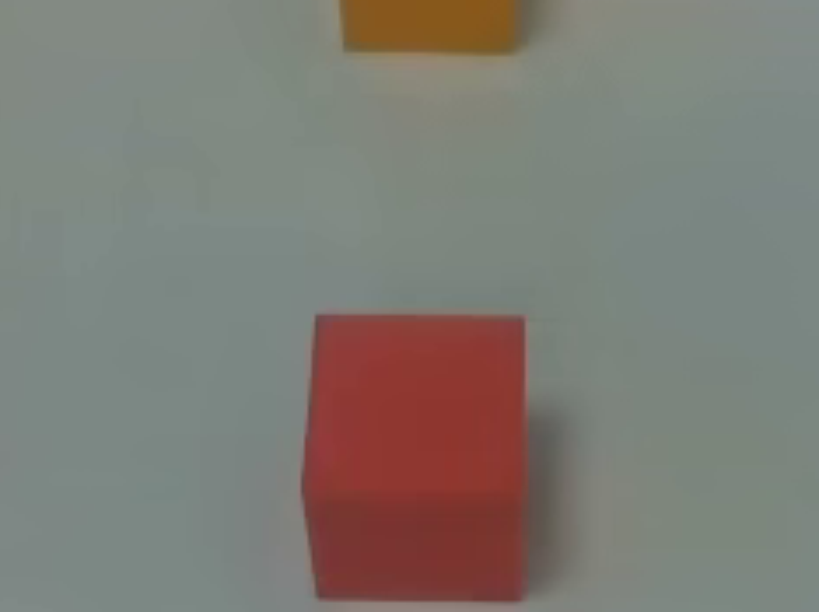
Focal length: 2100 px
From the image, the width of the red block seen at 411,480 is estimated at 1.6 inches.
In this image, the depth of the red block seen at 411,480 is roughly 15.2 inches.
